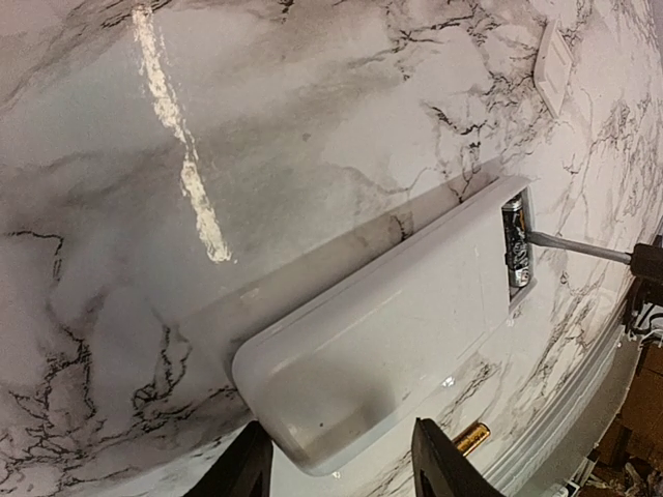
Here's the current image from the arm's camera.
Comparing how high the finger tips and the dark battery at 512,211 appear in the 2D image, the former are lower.
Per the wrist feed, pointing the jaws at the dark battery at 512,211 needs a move up.
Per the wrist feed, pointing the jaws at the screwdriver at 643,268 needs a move up.
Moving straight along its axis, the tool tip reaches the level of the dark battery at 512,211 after 6.0 centimeters.
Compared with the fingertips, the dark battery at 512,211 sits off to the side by 6.8 centimeters right.
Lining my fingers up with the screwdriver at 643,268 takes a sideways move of 11.0 centimeters right.
